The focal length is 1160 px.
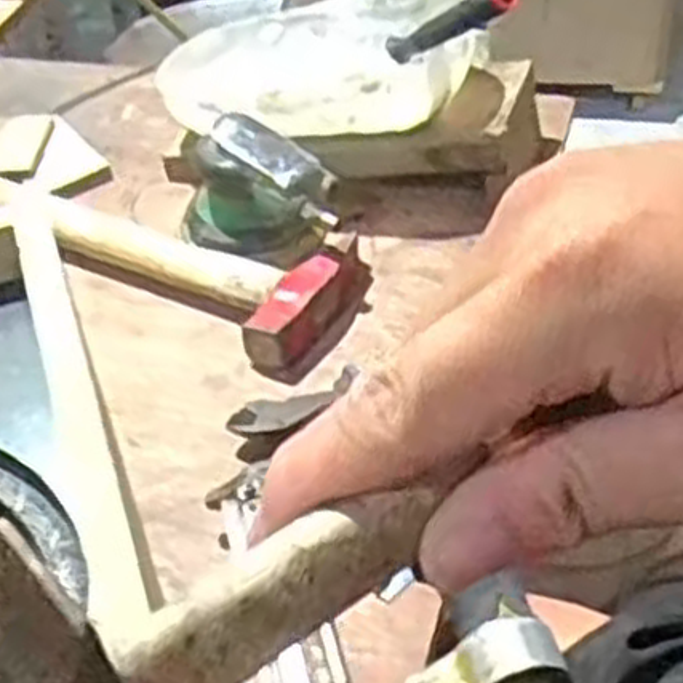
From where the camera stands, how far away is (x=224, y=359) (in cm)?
78.0

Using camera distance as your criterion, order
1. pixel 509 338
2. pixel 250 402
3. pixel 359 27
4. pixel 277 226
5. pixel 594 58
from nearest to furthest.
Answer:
pixel 509 338
pixel 250 402
pixel 277 226
pixel 359 27
pixel 594 58

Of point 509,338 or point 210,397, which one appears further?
point 210,397

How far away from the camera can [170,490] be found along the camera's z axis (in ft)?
2.299

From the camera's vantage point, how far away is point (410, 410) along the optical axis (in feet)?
0.698

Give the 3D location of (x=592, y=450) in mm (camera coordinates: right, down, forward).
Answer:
(48, 21, 220)

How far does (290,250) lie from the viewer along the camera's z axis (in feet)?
2.800

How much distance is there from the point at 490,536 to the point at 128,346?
596 mm

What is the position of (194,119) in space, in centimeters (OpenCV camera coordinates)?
(-11.3, -17.1, 88.4)

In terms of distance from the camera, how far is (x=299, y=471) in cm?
22.1

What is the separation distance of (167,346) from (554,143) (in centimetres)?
36.9

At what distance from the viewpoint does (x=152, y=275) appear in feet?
2.703

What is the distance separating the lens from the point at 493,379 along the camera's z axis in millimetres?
209

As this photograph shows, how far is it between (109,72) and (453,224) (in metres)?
0.380

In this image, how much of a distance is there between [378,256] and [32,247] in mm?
472

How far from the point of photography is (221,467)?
0.714m

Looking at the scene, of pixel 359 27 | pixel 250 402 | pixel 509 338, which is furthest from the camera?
pixel 359 27

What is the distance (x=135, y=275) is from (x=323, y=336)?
15.5 centimetres

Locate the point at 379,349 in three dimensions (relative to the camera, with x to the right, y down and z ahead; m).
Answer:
(0.026, 0.005, 0.780)

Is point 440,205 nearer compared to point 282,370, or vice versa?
point 282,370

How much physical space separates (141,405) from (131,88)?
394 millimetres

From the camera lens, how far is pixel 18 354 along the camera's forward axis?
0.390 metres
